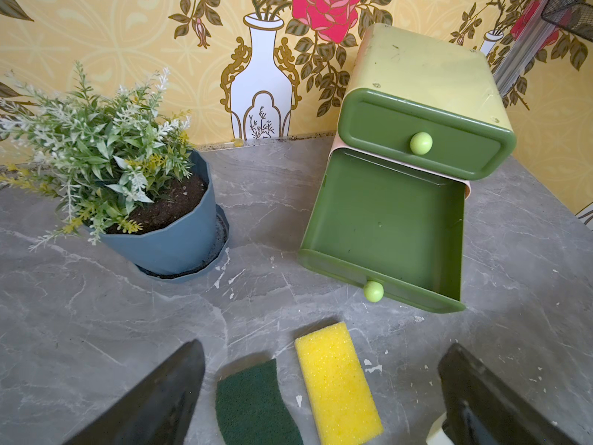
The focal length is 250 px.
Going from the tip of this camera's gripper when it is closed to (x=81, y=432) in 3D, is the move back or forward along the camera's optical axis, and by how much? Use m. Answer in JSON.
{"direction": "back", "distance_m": 0.033}

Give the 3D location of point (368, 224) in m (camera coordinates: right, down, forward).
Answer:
(0.106, 0.002, 0.354)

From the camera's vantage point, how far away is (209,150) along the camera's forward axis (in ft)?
1.703

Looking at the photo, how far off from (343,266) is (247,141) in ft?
1.262

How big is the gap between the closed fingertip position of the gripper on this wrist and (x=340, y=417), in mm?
239

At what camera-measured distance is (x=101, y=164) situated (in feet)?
0.770

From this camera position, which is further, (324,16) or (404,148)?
(324,16)

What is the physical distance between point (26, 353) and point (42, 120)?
25.3 centimetres

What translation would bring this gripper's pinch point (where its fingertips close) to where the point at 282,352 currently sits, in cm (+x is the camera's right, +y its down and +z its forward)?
(-2.5, 10.7, 22.7)

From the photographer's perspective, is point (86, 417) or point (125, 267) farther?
point (125, 267)

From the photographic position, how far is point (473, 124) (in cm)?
24.8

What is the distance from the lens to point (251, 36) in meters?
0.415

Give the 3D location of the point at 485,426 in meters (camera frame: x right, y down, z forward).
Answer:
(0.056, 0.056, 0.070)

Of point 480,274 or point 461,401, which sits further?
point 480,274

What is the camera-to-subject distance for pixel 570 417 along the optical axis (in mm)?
300

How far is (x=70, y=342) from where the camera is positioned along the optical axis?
31.4 centimetres

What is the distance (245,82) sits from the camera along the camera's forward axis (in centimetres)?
46.8

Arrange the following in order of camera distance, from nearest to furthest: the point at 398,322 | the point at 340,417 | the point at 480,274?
the point at 340,417 → the point at 398,322 → the point at 480,274

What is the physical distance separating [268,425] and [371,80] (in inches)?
14.37

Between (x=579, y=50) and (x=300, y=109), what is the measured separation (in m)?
0.638

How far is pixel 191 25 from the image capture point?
1.251 ft

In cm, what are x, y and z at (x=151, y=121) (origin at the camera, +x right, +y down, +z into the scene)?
(-13.5, -8.9, 24.4)

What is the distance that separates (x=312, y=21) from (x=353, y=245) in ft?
1.216

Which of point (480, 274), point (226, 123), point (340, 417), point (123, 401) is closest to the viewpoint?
point (123, 401)

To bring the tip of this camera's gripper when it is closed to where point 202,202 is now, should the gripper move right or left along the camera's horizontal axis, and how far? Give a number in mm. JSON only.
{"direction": "left", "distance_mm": 110}

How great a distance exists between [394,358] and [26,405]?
407 mm

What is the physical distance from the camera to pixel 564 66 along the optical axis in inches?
20.44
